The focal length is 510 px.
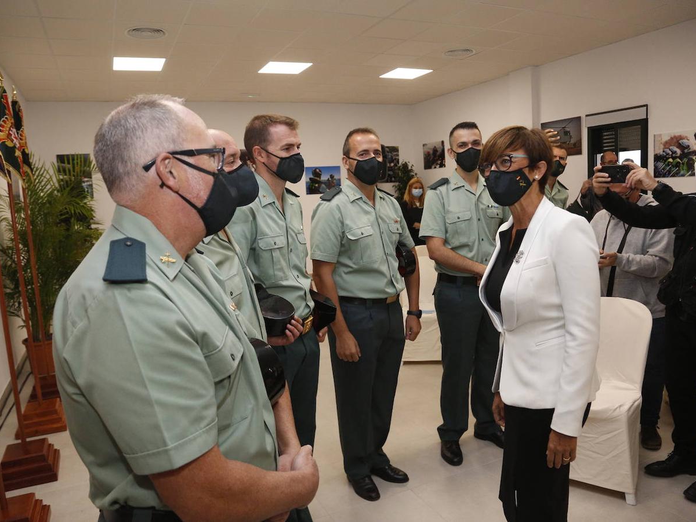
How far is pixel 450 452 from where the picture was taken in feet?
9.98

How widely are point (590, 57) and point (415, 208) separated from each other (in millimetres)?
3167

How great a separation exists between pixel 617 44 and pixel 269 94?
528cm

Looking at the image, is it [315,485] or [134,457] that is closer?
[134,457]

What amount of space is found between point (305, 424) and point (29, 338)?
9.69 feet

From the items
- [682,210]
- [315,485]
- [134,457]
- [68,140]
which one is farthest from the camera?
[68,140]

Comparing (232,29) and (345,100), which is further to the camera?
(345,100)

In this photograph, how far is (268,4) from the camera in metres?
4.49

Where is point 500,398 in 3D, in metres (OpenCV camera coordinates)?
(0.61, 0.55, 2.07)

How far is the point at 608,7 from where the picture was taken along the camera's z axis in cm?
506

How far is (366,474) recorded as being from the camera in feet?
8.99

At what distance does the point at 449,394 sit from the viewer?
122 inches

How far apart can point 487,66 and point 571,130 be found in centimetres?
150

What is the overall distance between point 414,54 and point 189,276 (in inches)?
248

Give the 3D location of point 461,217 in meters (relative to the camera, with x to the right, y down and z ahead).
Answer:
(0.67, -0.26, 3.02)

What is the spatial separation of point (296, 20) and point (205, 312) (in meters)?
4.67

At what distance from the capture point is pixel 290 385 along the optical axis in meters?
2.34

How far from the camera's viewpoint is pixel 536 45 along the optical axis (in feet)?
21.1

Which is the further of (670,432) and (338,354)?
(670,432)

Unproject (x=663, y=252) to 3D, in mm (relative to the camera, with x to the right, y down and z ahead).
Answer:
(1857, -53, 3080)

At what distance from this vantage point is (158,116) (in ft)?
3.26

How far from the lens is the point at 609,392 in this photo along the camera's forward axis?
8.76 ft

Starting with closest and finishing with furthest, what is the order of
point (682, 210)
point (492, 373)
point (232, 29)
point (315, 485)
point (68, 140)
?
point (315, 485) → point (682, 210) → point (492, 373) → point (232, 29) → point (68, 140)
